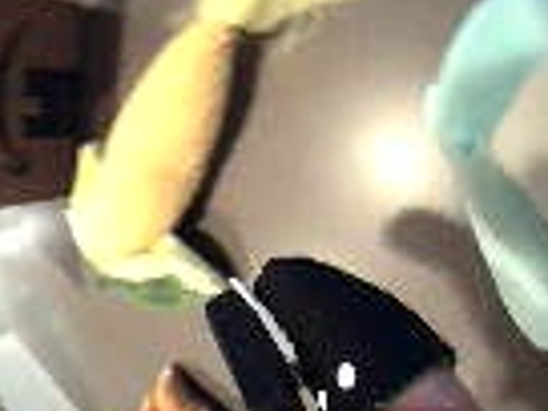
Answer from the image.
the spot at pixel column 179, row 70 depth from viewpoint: 14 cm.
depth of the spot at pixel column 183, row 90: 14 cm.
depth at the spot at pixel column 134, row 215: 16 cm.
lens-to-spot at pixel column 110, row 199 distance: 16 cm.
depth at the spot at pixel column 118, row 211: 16 cm.
